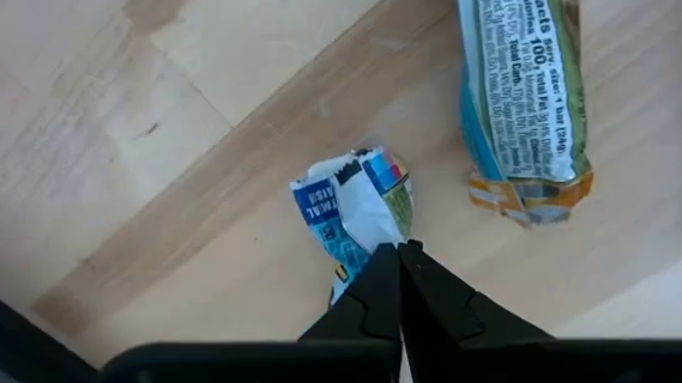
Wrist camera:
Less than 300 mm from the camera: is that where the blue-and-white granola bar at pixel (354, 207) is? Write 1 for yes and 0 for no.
1
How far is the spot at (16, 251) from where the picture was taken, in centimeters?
roughly 16.4 cm
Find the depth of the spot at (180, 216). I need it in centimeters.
roughly 15.1 cm
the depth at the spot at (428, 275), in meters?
roughly 0.083 m
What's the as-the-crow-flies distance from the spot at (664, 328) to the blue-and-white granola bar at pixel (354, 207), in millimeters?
roughly 142 mm
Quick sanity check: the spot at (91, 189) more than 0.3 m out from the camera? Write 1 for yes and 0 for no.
0
